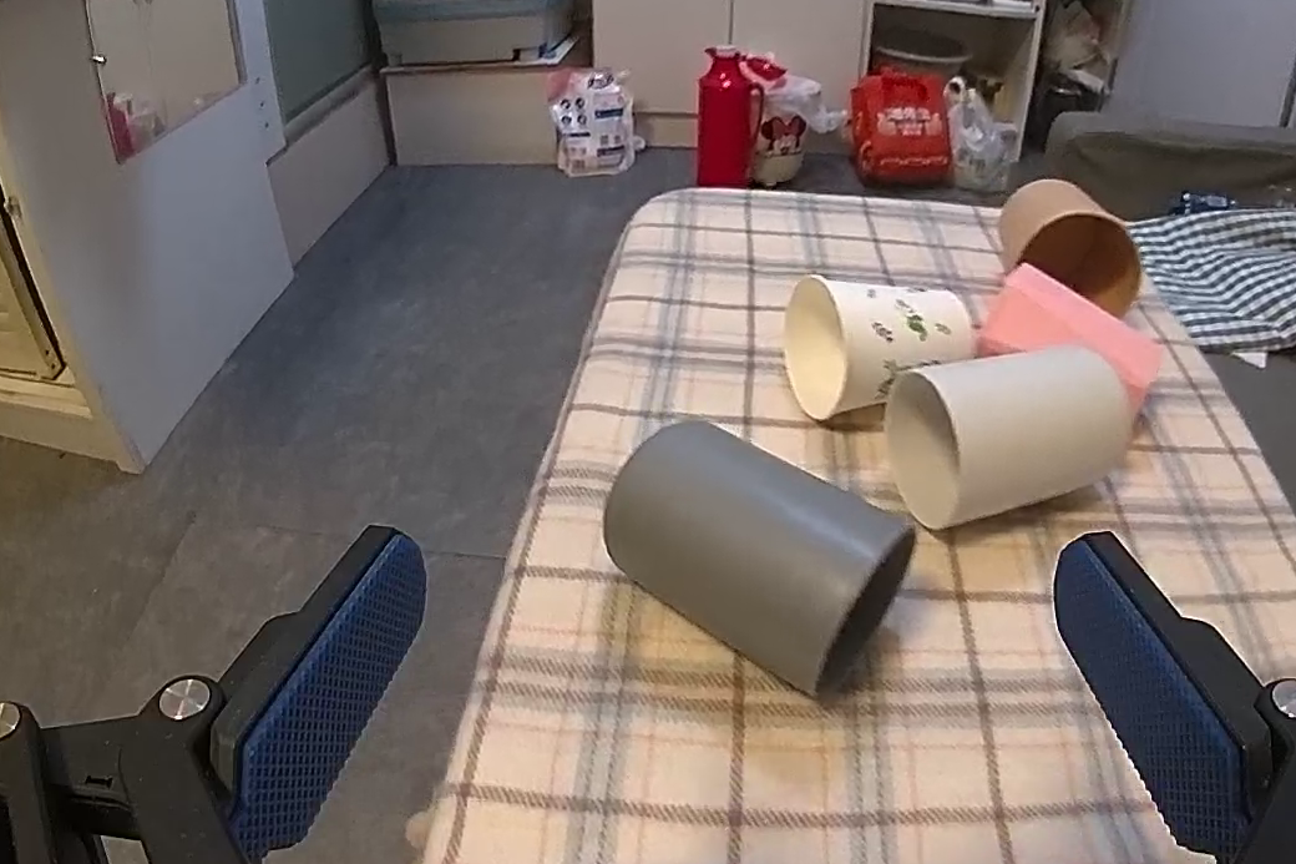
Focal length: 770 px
- Seen from behind a backlit sign showing this photo, does the grey cup at 769,557 appear to the right or left of the pink cup at 1032,316?
[1] left [2] right
- 2
- Which vertical rule-of-thirds line is the pink cup at 1032,316 nearer to: left or right?
[1] left [2] right
- 2
- If the robot must leave behind whichever item appears nearer the top of the photo, which of the pink cup at 1032,316 or the grey cup at 769,557 does it take?
[1] the grey cup [2] the pink cup
- 1
- In a camera coordinate system whose z axis points into the scene, would the pink cup at 1032,316 sit at a lower z than the grey cup at 769,557?
[1] no [2] yes
- 1
- If a cord tied at the lens exactly reached the grey cup at 769,557, would it be too short for the pink cup at 1032,316?
[1] yes [2] no
- 1
